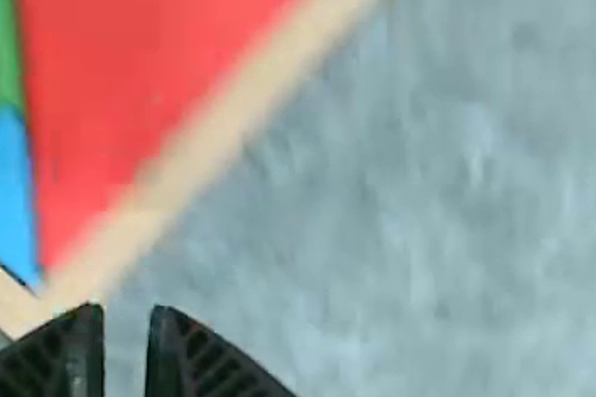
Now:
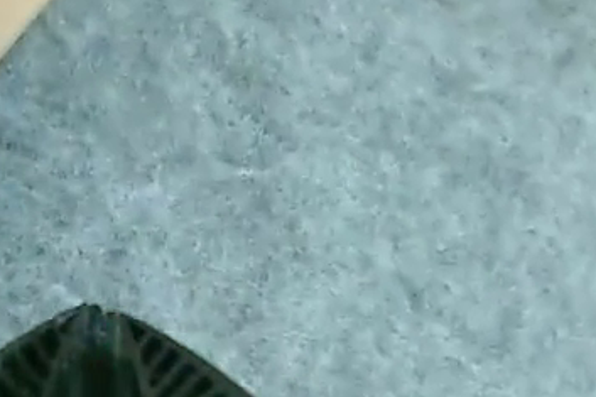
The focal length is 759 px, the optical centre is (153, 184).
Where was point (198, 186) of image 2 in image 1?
[401, 347]
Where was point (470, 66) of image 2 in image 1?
out of view
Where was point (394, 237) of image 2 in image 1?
out of view
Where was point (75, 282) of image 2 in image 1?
out of view
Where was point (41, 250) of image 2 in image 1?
out of view
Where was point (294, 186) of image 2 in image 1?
[521, 353]
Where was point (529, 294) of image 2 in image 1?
out of view
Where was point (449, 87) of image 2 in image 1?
out of view
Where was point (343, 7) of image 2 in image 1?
out of view
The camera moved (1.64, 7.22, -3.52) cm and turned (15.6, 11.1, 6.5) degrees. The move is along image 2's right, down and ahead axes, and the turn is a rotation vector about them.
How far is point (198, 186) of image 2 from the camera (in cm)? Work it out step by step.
In image 1: (401, 347)
Lens distortion: small
Without the rotation = (401, 347) rotated by (-15.6, -11.1, -6.5) degrees = (291, 545)
Shift in y = 545 − 186 = 359 px
Pixels from centre = 545 − 184 = 361 px
Depth = (focal length × move down − pixels from centre × move ahead) / shift = (759 × 7.22 − 361 × (-3.52)) / 359 = (5479.98 − (-1270.72)) / 359 = 6750.7 / 359 = 18.8 cm
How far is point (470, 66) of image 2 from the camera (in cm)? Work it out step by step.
In image 1: out of view, so can't triangulate
Depth ≈ 21.5 cm
